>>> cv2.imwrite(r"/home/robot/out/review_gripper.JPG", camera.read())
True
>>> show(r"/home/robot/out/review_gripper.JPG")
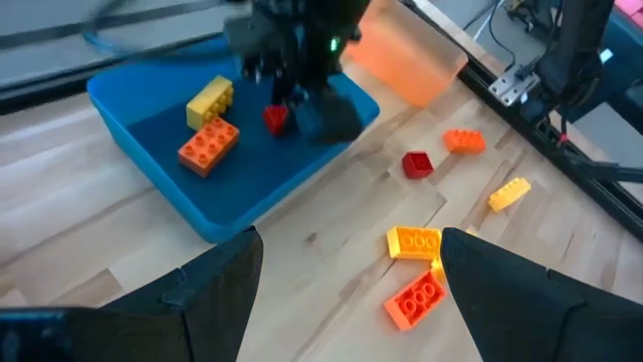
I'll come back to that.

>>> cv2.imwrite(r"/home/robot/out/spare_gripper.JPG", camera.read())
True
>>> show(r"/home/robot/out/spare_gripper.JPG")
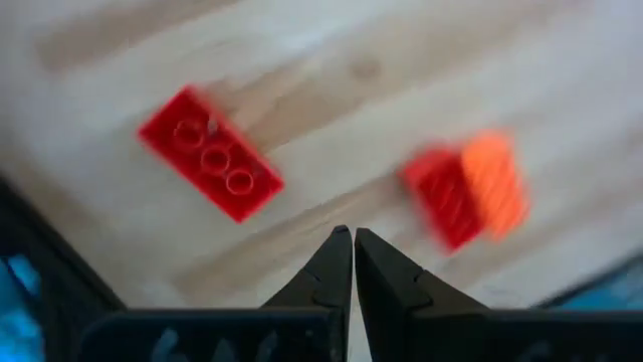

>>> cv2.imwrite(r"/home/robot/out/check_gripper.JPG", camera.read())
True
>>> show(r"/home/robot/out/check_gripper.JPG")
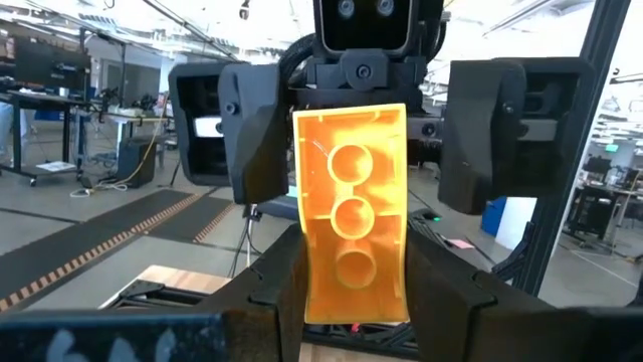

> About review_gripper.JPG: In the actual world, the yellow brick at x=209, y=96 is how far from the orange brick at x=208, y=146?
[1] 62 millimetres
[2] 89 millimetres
1
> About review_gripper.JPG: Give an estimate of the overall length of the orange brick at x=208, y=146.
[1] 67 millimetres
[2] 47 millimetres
1
